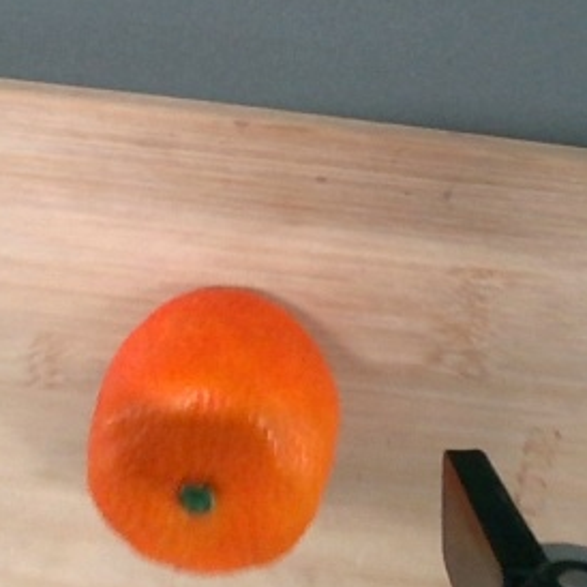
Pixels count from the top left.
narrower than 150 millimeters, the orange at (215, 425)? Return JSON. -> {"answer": true}
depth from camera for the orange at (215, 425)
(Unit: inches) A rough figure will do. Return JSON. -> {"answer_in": 8}
